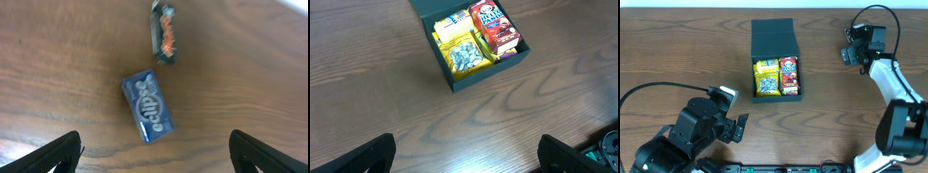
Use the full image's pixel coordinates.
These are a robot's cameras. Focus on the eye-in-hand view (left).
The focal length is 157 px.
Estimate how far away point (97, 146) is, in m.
0.179
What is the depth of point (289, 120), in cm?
27.7
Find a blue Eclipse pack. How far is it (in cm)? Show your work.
Location: (147, 106)
Opposite edges: (135, 74), (160, 136)
Apparent size = sqrt((160 - 135)**2 + (136 - 74)**2) = 67 px
Actual size ~ 7.6 cm
Depth = focal length * actual size / apparent size = 157 * 7.6 / 67 = 17.8 cm
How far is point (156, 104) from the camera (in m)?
0.180
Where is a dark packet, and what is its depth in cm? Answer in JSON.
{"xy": [163, 33], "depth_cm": 20.1}
